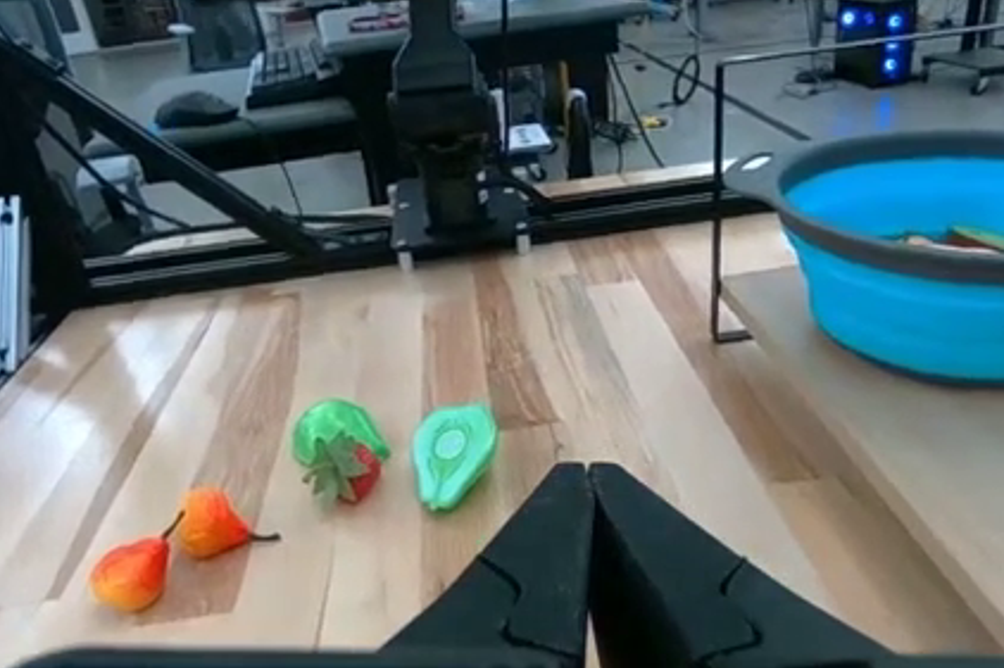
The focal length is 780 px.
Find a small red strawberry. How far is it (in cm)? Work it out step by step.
Position in the image: (348, 469)
Endpoints: (327, 500), (363, 444)
Span in the image = √((363 - 327)² + (500 - 444)²) = 67 px
Physical span ≈ 3.5 cm
Distance = focal length · physical span / span in the image = 780 · 3.5 / 67 = 40.7 cm
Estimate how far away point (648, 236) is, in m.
0.704
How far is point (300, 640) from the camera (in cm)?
33.9
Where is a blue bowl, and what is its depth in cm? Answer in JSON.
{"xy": [971, 319], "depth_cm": 33.0}
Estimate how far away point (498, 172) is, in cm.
75.6
